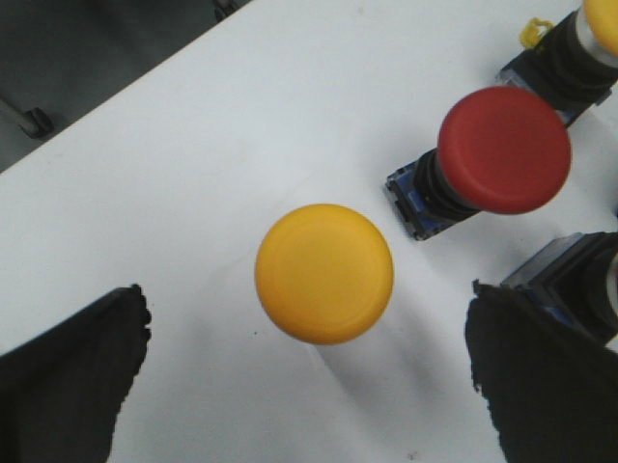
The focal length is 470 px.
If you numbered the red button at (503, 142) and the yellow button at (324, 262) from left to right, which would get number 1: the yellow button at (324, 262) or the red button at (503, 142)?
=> the yellow button
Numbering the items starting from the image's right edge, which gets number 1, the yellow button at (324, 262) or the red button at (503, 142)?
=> the red button
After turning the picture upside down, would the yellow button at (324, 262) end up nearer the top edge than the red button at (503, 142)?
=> yes
